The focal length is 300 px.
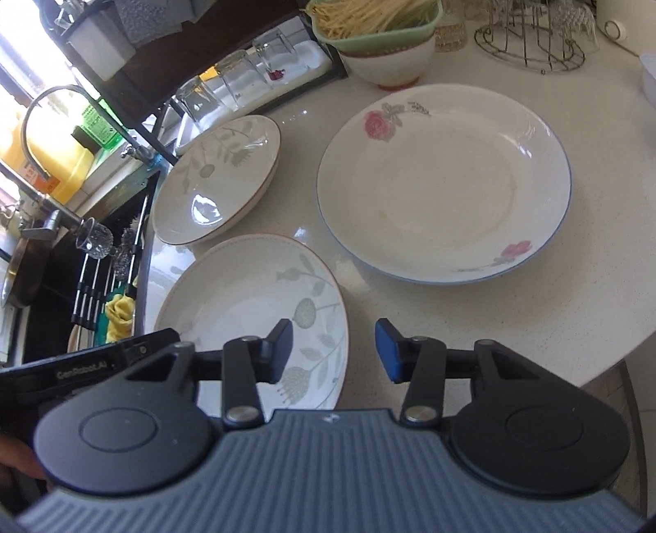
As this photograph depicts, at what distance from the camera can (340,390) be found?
0.157 meters

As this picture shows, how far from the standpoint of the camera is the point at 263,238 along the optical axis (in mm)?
235

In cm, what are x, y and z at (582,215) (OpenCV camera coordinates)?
(19.9, -2.9, 17.9)

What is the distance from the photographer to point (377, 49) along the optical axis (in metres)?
0.250

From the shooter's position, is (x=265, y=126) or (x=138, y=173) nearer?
(x=265, y=126)

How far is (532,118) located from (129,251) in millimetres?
598

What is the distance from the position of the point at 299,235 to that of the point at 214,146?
8.19 inches

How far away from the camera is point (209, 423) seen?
0.163ft

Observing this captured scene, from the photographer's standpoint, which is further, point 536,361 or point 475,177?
point 475,177

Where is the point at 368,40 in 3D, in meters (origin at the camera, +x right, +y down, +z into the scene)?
(0.034, -0.204, 0.240)

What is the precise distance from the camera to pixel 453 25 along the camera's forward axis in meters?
0.301

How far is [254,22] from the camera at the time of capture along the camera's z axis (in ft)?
1.100

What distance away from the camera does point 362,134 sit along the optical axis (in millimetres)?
268

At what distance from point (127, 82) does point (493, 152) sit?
48.8cm

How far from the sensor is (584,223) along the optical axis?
0.580 feet

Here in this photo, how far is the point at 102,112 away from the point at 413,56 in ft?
1.592

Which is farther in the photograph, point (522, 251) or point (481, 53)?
point (481, 53)

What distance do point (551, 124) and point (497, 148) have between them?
8.4 centimetres

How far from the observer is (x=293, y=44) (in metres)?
0.437

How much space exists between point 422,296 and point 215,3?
435 millimetres

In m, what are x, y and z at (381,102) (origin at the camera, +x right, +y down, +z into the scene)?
(0.047, -0.144, 0.265)

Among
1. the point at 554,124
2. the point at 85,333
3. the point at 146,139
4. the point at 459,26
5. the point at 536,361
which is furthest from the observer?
the point at 85,333

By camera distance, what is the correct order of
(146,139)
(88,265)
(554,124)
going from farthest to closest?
(88,265) > (146,139) > (554,124)
